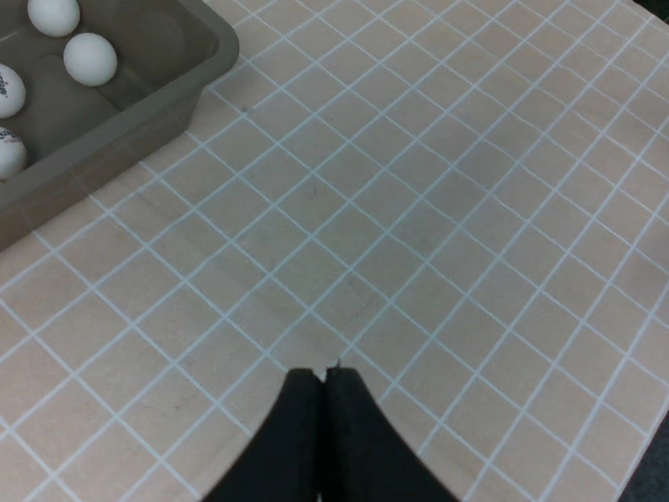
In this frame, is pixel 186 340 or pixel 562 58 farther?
pixel 562 58

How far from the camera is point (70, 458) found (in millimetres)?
370

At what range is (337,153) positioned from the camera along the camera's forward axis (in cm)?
53.4

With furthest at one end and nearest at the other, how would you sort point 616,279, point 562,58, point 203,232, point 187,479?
point 562,58 → point 616,279 → point 203,232 → point 187,479

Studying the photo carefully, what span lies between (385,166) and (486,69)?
0.579ft

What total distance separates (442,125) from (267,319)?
0.26 meters

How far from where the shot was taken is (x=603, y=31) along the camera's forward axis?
0.70 meters

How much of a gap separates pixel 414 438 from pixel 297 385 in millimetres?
338

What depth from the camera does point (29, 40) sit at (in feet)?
1.71

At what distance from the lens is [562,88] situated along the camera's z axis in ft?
2.09

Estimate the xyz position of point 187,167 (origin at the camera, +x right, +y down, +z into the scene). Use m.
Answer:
(-0.116, -0.066, 0.495)

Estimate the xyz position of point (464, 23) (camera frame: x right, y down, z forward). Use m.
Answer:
(0.133, -0.234, 0.659)

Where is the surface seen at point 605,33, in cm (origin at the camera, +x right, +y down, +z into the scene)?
(29.2, -23.5, 69.9)

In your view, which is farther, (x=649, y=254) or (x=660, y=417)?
(x=649, y=254)

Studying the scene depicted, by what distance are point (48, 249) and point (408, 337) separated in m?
0.26

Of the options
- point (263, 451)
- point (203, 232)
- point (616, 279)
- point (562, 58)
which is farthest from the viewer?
point (562, 58)

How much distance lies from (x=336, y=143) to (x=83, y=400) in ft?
0.95

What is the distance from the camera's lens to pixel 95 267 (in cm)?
43.5

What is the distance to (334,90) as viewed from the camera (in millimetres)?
572

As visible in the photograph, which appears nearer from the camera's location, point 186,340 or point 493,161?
point 186,340

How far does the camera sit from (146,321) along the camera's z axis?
423 millimetres

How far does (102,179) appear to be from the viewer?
45.4 cm

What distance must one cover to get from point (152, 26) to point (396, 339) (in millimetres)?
301
